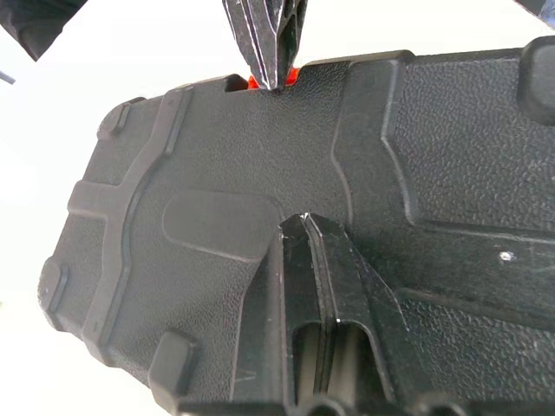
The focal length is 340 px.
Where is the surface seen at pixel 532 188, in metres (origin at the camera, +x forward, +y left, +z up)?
(0.082, -0.062, 0.005)

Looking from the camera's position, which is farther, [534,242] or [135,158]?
[135,158]

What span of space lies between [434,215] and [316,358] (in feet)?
0.167

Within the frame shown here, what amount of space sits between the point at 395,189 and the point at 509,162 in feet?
0.094

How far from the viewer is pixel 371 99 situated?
10.8 cm

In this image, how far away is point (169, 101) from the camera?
0.171m

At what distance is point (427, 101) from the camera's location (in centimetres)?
10.1

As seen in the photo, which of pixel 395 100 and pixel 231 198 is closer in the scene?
pixel 395 100

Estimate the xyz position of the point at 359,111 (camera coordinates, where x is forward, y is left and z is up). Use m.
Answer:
(0.109, -0.026, 0.031)

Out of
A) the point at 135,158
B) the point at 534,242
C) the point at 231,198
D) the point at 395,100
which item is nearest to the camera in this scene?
the point at 534,242

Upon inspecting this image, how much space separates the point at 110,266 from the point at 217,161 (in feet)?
0.234

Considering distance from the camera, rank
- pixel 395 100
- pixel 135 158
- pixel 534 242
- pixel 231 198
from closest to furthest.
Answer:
pixel 534 242, pixel 395 100, pixel 231 198, pixel 135 158

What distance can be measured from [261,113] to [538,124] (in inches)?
3.40

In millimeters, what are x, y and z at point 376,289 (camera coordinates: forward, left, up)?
(74, -21, -18)

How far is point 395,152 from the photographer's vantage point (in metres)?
0.100

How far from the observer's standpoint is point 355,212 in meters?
0.097

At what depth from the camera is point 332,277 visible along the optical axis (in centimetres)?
6.9

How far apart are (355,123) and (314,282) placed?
61 mm

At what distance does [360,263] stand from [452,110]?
0.175 ft

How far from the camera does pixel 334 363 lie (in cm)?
6.2

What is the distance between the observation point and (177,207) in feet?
0.488

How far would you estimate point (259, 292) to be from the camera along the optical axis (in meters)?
0.067

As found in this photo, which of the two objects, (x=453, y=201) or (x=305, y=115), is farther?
(x=305, y=115)
